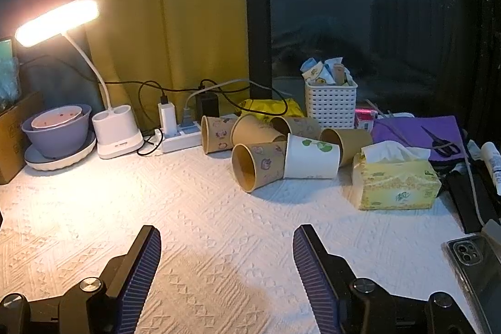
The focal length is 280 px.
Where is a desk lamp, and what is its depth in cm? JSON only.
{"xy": [117, 131], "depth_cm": 57.2}
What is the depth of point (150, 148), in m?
0.57
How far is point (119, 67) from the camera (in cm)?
54.3
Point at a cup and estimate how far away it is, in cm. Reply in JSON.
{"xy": [257, 164], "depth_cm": 38.5}
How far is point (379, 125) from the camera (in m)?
0.49
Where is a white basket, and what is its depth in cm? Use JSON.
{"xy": [331, 104], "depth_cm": 51.3}
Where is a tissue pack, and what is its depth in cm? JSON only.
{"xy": [382, 185], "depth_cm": 32.9}
